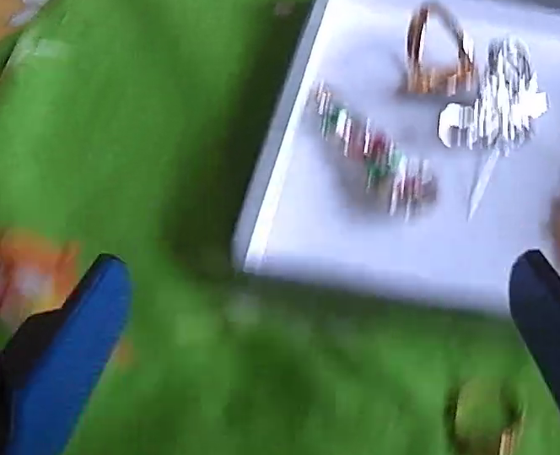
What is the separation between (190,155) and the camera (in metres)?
0.197

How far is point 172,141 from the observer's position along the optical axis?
7.90 inches

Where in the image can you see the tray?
[288, 105]

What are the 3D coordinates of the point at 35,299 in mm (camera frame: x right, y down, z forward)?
(-82, 27, 162)

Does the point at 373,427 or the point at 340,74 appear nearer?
the point at 373,427

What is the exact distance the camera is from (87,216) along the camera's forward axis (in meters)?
0.182

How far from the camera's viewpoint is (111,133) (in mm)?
204

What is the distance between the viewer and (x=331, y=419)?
14.4 centimetres

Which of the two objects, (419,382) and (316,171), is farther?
(316,171)

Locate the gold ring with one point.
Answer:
[484, 419]

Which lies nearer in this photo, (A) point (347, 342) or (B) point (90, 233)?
(A) point (347, 342)

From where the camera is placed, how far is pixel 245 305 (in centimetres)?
16.3

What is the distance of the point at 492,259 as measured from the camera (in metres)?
0.166

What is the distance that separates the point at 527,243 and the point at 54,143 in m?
0.187

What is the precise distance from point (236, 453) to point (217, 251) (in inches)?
2.65

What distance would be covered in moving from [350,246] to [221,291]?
0.147ft

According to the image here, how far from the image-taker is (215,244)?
0.576 feet

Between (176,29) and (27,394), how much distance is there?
8.13 inches

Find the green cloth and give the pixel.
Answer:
[171,89]

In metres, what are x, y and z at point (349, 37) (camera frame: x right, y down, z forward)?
(0.032, -0.086, 0.226)
